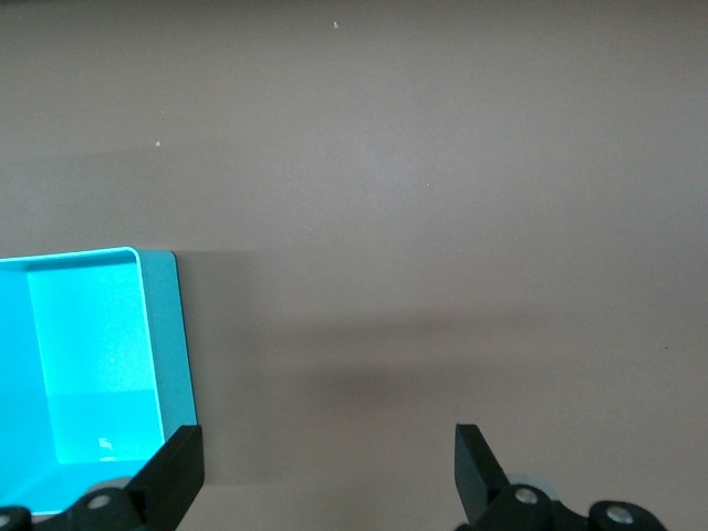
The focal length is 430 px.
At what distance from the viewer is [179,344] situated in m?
0.578

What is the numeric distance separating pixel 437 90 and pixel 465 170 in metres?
0.107

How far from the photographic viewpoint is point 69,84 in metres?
0.572

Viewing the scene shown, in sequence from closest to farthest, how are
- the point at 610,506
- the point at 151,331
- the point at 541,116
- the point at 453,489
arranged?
the point at 610,506, the point at 151,331, the point at 541,116, the point at 453,489

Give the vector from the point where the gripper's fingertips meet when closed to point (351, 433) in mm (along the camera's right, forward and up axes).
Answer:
(2, 433, -165)

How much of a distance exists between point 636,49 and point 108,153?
2.266 ft

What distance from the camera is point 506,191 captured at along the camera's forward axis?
549mm

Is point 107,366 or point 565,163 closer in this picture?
point 565,163

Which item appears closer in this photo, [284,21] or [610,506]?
[610,506]

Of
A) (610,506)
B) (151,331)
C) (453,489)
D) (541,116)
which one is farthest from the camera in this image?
(453,489)

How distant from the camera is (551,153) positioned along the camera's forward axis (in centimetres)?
54.0

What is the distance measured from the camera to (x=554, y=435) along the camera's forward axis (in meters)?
0.579

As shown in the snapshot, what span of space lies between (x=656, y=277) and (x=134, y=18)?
0.758 meters

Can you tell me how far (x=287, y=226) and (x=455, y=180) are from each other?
0.747 feet

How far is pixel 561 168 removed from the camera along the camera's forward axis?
54.1 centimetres

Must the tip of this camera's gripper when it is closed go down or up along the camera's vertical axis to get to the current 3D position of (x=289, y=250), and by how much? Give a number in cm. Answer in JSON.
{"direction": "up", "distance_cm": 8.9}

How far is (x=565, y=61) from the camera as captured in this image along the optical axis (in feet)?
1.728

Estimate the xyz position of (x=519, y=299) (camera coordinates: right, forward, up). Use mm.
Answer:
(213, 562, -38)

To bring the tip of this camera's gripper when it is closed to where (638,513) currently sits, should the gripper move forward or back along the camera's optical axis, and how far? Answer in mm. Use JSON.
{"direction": "back", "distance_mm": 71}

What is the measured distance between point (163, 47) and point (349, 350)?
0.471 m

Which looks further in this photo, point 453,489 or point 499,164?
point 453,489

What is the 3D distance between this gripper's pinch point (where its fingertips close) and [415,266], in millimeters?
417

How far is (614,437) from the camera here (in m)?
0.574

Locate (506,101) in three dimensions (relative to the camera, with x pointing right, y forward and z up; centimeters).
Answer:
(18.7, 53.7, 21.3)

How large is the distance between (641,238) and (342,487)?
0.523 m

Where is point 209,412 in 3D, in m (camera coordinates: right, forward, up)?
(-0.211, 0.609, -0.202)

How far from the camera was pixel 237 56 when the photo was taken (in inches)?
21.77
